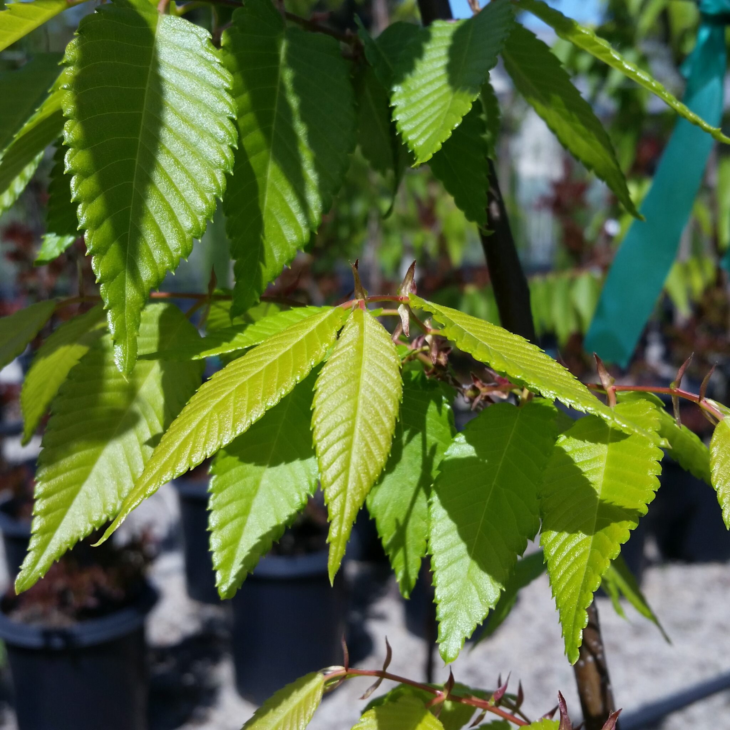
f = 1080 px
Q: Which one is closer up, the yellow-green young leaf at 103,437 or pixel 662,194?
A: The yellow-green young leaf at 103,437
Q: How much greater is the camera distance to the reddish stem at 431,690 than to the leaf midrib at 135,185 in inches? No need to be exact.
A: 2 inches
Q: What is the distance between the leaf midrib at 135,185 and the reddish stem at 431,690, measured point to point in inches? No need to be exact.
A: 6 inches
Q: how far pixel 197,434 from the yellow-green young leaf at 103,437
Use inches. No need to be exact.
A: 2 inches
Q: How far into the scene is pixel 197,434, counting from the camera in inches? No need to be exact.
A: 9 inches
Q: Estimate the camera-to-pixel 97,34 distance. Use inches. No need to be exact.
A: 9 inches
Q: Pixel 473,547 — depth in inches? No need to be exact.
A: 10 inches
